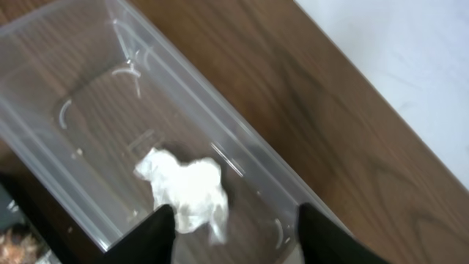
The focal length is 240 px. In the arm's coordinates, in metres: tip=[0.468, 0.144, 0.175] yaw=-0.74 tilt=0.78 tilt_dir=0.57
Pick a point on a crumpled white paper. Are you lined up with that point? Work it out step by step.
Crumpled white paper: at (186, 186)
Going straight down, the gripper lands at: (196, 208)
Gap right in the image ≈ -0.012 m
Gap up in the image ≈ 0.022 m
Image right, in the arm's axes = (cos(yaw), sin(yaw)) = (cos(-0.74), sin(-0.74)) = (0.738, -0.674)
Image up, in the arm's axes = (-sin(yaw), cos(yaw)) = (0.674, 0.738)
Move = gap right × image right + gap up × image up = -0.012 × (0.738, -0.674) + 0.022 × (0.674, 0.738) = (0.006, 0.024) m
New position = tip + move = (0.468, 0.144) + (0.006, 0.024) = (0.474, 0.168) m
Length of the move = √(0.006² + 0.024²) = 0.025 m
Lined up (within 0.02 m)? 0.025 ≥ 0.02, so no
